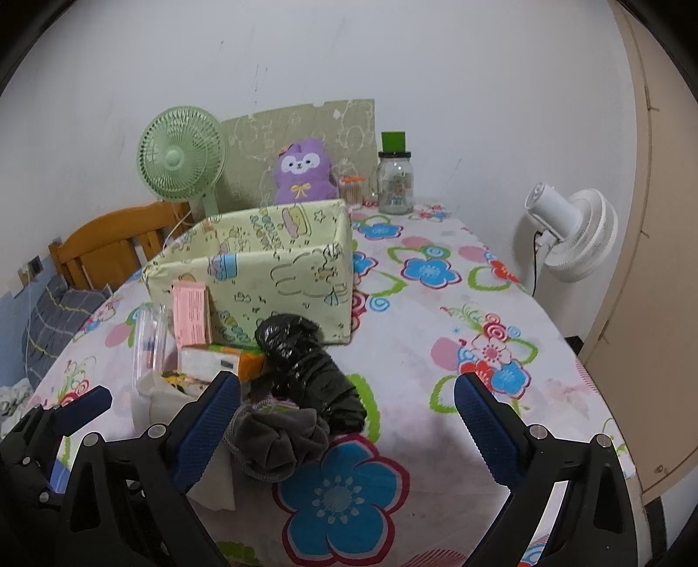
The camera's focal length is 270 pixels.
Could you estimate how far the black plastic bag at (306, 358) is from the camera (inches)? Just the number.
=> 7.7
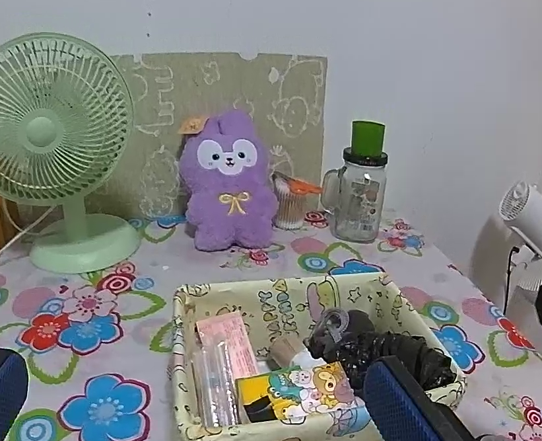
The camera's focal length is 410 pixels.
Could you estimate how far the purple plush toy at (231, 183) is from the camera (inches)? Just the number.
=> 23.4
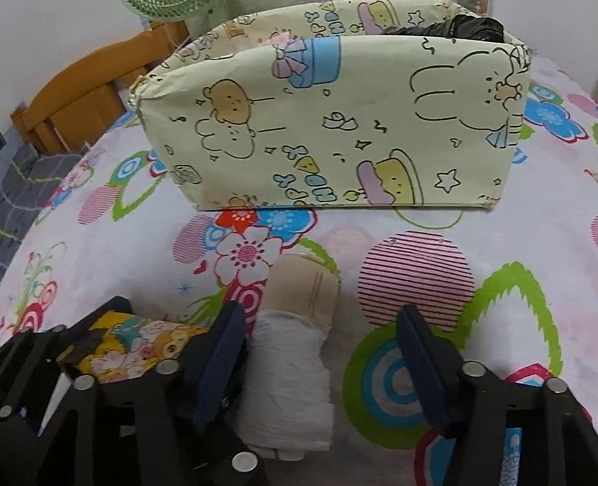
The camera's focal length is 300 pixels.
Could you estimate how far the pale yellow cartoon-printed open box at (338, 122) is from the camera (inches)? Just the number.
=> 5.0
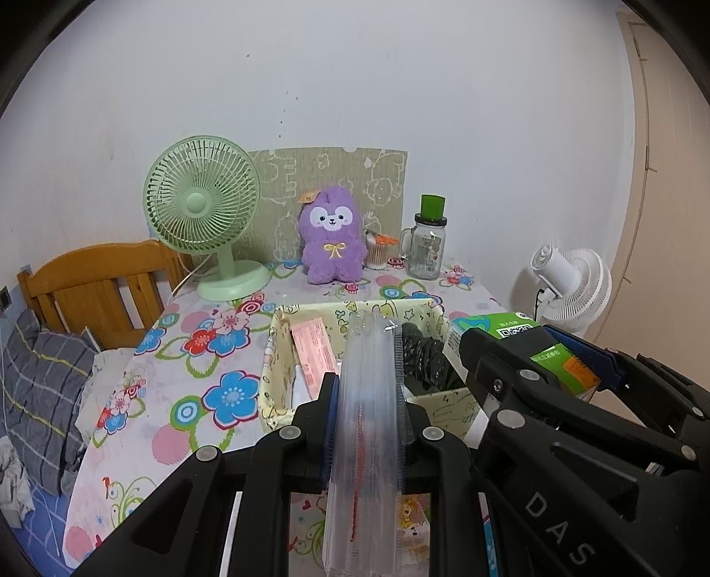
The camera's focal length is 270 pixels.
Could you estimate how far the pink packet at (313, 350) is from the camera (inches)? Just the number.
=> 12.2
